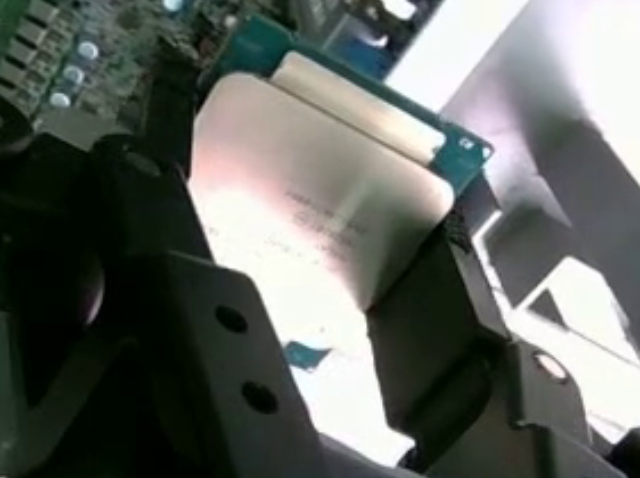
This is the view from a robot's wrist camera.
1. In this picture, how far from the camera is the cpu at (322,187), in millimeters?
146mm
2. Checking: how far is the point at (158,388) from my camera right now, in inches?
3.2in
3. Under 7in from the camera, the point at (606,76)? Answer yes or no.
no
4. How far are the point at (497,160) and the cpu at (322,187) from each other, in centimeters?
29.8cm
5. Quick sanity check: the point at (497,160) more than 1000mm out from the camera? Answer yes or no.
no
